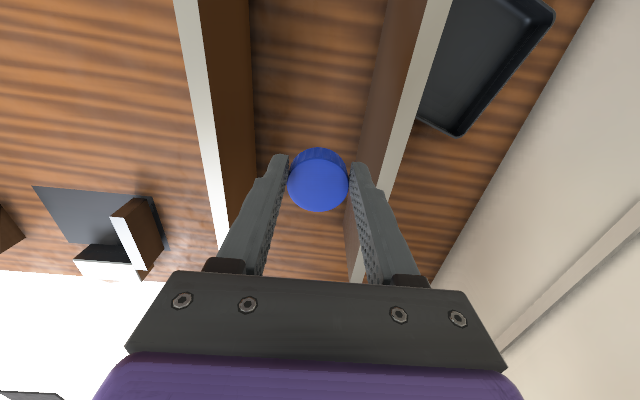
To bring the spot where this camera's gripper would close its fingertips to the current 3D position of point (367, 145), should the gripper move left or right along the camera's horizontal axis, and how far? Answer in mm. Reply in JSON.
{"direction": "right", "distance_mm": 54}

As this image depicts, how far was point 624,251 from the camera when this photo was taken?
19.2 cm

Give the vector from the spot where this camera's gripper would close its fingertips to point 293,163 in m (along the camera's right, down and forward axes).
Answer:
(-0.018, -0.003, -0.004)

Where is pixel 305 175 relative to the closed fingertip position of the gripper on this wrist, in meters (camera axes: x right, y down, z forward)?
(-0.009, 0.006, -0.009)

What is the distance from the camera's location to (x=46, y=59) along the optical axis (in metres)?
0.26

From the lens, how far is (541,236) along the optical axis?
26.1 cm

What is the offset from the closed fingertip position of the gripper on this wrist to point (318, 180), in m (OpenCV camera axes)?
(-0.001, 0.009, -0.007)

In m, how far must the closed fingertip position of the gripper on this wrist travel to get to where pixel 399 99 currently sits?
0.08

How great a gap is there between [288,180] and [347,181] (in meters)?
0.04

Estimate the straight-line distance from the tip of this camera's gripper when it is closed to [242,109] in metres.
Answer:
0.14

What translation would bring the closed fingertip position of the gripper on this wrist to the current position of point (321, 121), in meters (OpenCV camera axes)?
(0.002, -0.079, 0.131)

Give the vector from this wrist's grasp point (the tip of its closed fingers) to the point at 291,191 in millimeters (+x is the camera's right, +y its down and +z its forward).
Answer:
(-20, 16, -2)

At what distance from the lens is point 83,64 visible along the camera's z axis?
0.870 ft

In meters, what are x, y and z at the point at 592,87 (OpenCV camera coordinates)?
(0.266, -0.110, 0.226)

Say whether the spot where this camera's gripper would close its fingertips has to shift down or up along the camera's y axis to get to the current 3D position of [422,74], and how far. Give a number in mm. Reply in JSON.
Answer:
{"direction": "up", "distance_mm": 66}

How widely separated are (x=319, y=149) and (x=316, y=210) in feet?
0.15

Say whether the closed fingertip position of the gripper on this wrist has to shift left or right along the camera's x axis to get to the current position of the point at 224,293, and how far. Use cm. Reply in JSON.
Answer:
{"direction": "left", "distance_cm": 2.3}

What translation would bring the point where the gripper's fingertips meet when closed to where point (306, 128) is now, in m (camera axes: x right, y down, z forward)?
(-0.017, -0.071, 0.136)

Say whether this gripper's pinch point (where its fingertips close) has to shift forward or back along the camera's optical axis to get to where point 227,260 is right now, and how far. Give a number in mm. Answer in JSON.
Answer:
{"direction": "back", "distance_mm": 92}

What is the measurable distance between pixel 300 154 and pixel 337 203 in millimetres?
45
